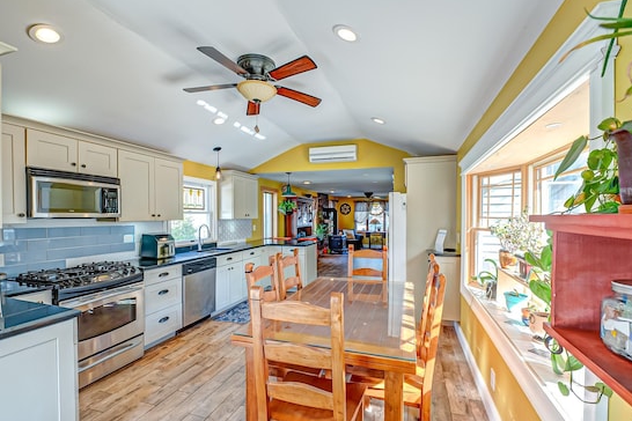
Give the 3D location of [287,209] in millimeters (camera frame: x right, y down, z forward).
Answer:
(-702, 0, 7746)

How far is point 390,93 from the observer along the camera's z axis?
2.79 metres

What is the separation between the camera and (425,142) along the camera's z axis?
4227 mm

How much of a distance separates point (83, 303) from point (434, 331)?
273cm

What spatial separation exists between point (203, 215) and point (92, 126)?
2.22m

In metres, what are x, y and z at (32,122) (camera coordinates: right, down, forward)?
(-2.40, -0.74, 2.69)

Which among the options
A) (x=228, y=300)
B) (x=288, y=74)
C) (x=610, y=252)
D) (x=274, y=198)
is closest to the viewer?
(x=610, y=252)

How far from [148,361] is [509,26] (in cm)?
388

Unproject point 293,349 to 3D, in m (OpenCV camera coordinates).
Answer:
(-0.10, 0.59, 1.31)

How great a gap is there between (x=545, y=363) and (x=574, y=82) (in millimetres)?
1335

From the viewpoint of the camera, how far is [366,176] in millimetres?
6618

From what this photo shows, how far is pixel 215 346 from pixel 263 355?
2424 mm

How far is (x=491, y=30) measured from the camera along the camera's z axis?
5.34 ft

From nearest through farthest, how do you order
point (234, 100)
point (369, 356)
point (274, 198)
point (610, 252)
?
point (610, 252) → point (369, 356) → point (234, 100) → point (274, 198)

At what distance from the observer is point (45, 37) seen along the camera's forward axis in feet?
7.37

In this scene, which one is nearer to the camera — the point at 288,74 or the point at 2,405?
the point at 2,405

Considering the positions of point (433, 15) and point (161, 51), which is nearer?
point (433, 15)

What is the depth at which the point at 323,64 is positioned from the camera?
2.73 meters

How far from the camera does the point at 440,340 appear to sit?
3.62 m

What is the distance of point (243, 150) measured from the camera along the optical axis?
5263 mm

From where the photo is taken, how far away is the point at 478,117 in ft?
9.15

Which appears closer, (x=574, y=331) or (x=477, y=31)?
(x=574, y=331)

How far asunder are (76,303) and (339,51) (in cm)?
285
